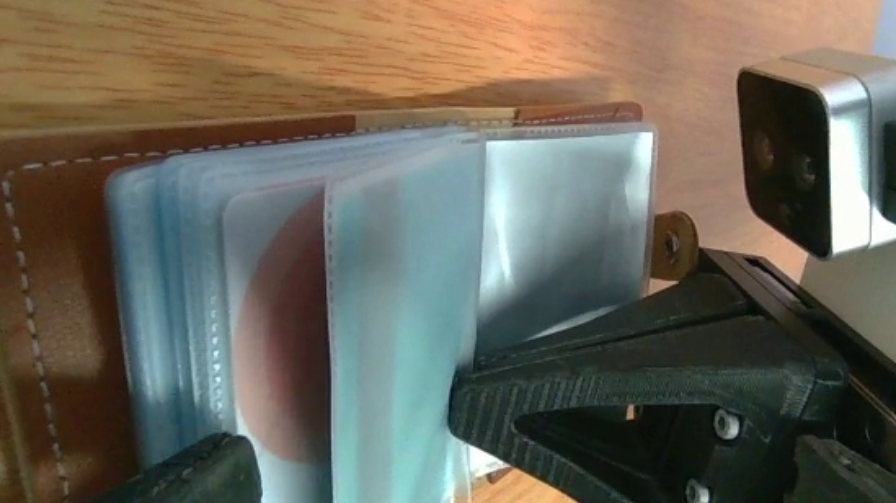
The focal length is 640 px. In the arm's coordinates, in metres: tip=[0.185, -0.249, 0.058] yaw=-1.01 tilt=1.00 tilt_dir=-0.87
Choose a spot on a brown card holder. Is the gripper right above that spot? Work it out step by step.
Brown card holder: pixel (67, 431)
Going straight down, the gripper lands at: (367, 404)
Gap right in the image: about -0.038 m
Gap up in the image: about 0.009 m, ignoring height (the point only appears below the landing spot because of the viewpoint)
Image right, in the arm's axes = (cos(yaw), sin(yaw)) = (cos(-1.01), sin(-1.01)) = (0.532, -0.847)
Image up, in the arm's axes = (-sin(yaw), cos(yaw)) = (0.847, 0.532)
Move = gap right * image right + gap up * image up = -0.038 * (0.532, -0.847) + 0.009 * (0.847, 0.532) = (-0.013, 0.037) m
Target = tip + move = (0.185, -0.249) + (-0.013, 0.037) = (0.172, -0.212) m
Length of the move = sqrt((-0.013)^2 + 0.037^2) = 0.039 m
Lined up (within 0.02 m)? 0.039 >= 0.02, so no
